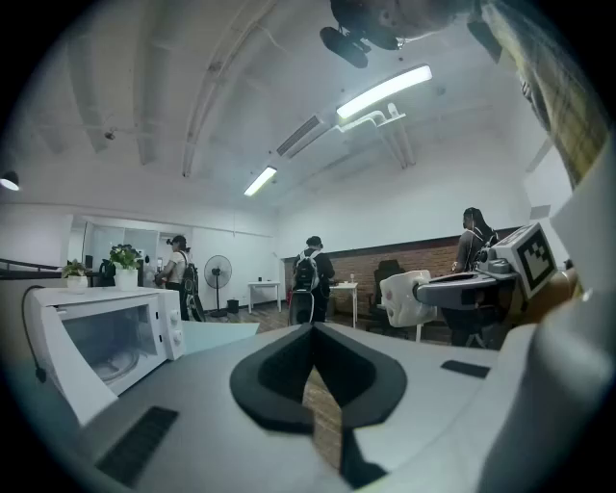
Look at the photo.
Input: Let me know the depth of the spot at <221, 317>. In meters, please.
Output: 2.79
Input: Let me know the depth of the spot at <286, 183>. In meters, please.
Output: 3.32
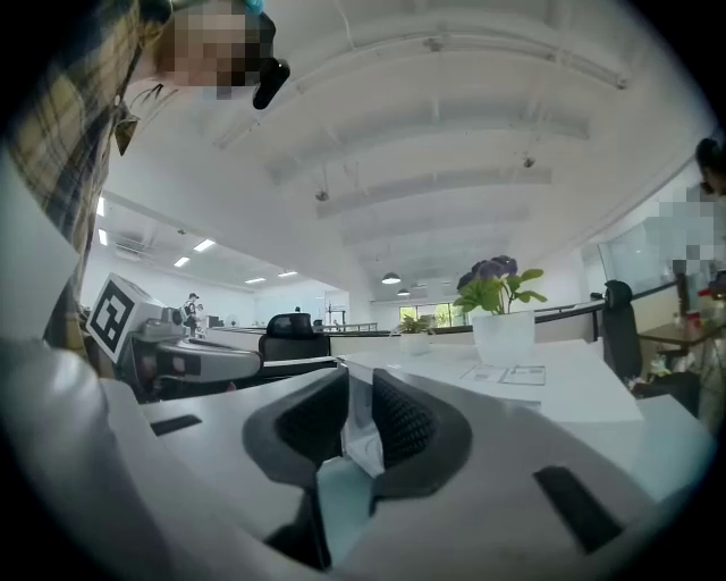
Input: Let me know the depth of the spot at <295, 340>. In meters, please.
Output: 1.06
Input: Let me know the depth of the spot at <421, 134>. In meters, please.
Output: 1.91
